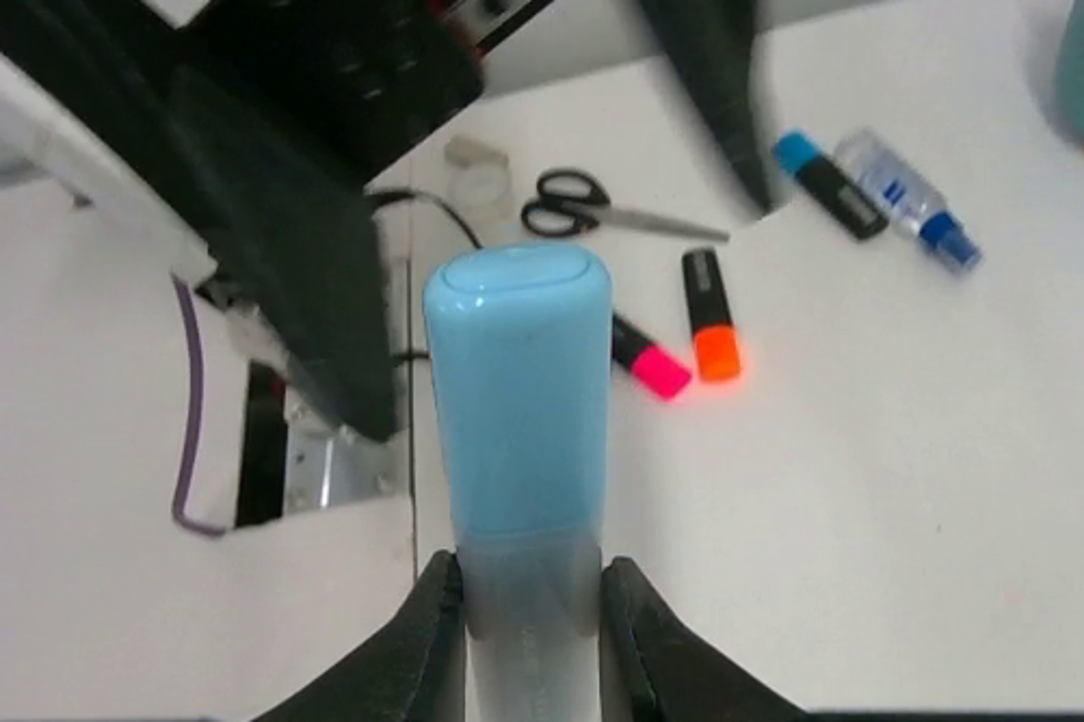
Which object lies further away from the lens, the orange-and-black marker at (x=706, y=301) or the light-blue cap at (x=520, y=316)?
the orange-and-black marker

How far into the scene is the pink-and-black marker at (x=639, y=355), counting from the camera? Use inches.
21.7 in

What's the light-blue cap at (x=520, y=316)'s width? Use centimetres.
2.4 cm

